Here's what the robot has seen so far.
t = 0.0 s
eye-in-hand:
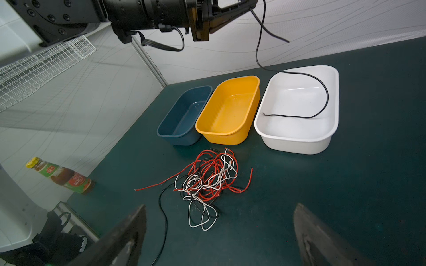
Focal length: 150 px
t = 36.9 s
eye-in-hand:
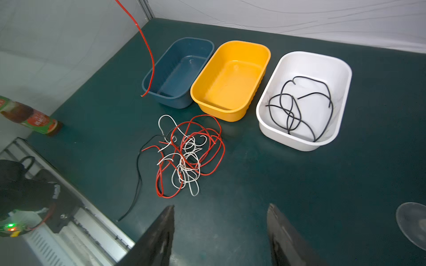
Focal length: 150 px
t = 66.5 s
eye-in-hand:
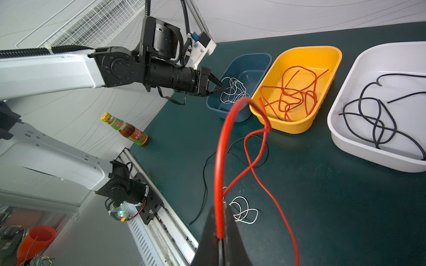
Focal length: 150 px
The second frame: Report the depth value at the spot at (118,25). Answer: 68.4 centimetres.
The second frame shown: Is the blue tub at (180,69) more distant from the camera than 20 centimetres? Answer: Yes.
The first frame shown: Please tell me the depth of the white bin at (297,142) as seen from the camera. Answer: 30.0 centimetres.
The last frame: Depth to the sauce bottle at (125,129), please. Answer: 58.4 centimetres.
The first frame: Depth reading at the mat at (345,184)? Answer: 26.8 centimetres.
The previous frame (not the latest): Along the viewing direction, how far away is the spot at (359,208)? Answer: 27.7 centimetres.
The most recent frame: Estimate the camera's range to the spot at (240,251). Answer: 6.1 centimetres.
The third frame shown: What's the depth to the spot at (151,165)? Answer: 57.4 centimetres.
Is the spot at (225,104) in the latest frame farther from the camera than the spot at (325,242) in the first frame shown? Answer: Yes.
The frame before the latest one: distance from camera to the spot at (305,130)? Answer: 36.0 centimetres.
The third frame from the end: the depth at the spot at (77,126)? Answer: 63.9 centimetres.
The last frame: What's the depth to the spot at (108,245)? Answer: 46.7 centimetres.
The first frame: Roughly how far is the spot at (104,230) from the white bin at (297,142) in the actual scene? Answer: 55.2 centimetres.
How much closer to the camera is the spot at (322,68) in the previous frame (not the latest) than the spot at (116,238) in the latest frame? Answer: 6.8 centimetres.
